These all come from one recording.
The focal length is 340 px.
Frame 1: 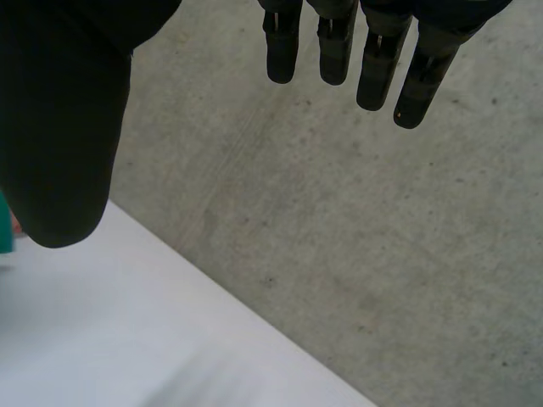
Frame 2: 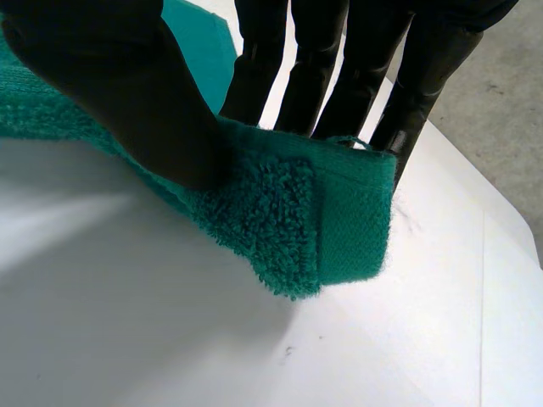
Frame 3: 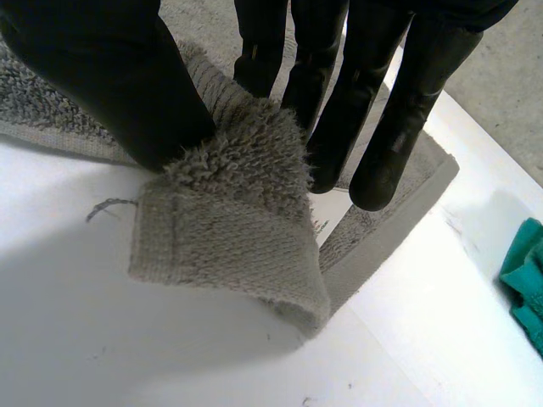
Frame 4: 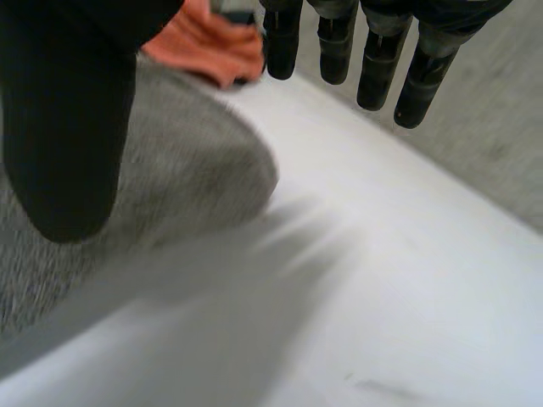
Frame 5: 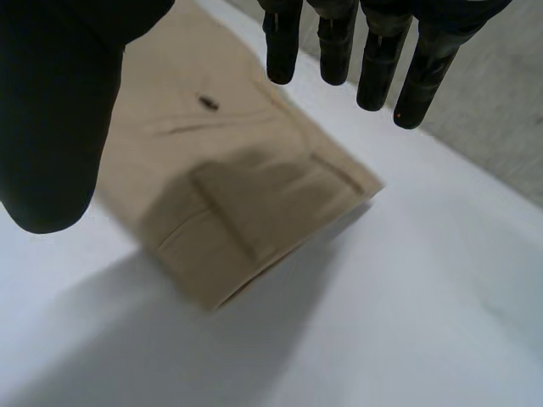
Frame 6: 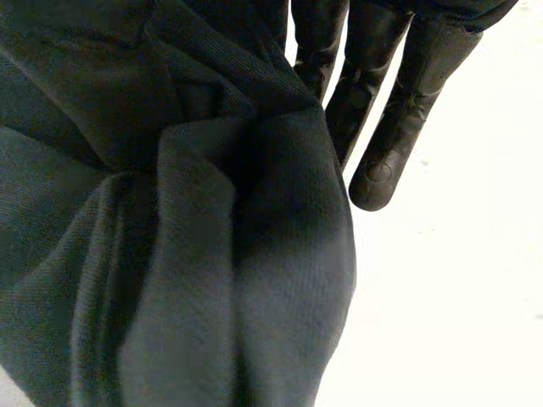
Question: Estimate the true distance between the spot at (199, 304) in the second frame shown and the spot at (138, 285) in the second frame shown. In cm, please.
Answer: 2.9cm

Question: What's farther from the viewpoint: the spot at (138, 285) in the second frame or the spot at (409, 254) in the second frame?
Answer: the spot at (409, 254) in the second frame

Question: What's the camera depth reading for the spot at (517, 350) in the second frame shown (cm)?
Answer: 30.0cm

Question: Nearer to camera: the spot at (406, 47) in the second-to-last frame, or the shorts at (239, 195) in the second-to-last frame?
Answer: the shorts at (239, 195) in the second-to-last frame

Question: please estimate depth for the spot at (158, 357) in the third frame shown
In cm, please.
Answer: 10.8cm

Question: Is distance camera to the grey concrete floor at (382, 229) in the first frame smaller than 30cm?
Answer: no

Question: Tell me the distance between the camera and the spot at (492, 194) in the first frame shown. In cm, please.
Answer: 60.0cm

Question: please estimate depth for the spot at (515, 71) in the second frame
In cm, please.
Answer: 54.2cm

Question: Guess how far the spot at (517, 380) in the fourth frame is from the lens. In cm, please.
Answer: 22.7cm

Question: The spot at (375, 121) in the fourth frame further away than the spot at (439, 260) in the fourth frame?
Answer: yes

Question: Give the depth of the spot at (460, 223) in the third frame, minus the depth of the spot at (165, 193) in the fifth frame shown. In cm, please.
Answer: 8.1cm

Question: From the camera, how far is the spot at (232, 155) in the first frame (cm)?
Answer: 72.0cm

